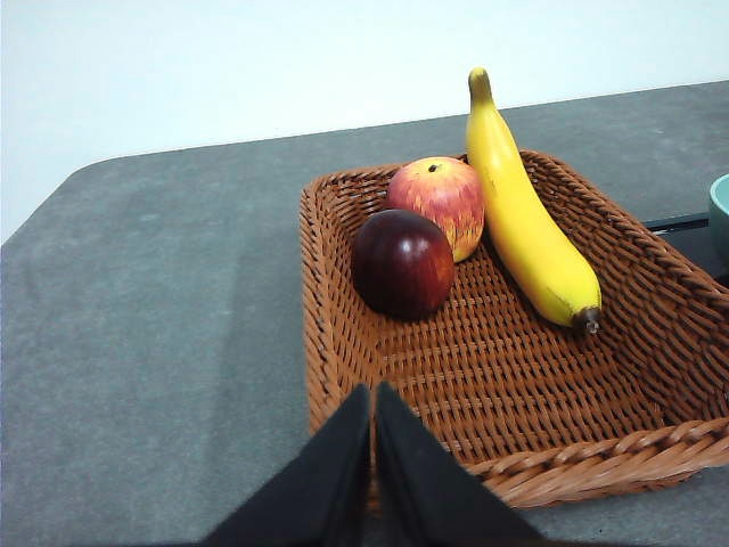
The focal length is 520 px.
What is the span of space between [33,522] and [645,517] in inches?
10.59

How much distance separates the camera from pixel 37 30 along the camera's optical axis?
58.6 cm

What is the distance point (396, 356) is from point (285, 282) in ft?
0.42

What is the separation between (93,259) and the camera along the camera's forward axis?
1.457 ft

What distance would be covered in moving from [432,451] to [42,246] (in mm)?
495

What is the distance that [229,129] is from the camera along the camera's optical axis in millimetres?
679

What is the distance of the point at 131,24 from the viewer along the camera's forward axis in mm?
599

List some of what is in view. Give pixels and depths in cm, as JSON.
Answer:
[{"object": "banana", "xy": [524, 218], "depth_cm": 33.7}, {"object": "red-yellow apple", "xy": [439, 199], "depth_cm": 33.7}, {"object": "wicker basket", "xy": [342, 342], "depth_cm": 24.7}, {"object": "dark red-purple fruit", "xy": [402, 261], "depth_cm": 29.6}]

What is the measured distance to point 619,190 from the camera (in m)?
0.48

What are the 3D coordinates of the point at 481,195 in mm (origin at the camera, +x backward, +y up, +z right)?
(-354, 54, 74)

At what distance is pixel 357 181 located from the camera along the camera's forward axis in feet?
1.33

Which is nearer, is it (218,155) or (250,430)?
(250,430)

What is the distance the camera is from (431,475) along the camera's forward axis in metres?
0.08

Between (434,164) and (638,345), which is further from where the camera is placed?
(434,164)

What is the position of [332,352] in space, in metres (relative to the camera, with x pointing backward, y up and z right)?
(-0.224, -0.034, -0.018)

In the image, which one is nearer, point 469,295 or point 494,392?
point 494,392

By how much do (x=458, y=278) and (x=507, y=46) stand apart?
45.9cm

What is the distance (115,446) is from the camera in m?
0.27
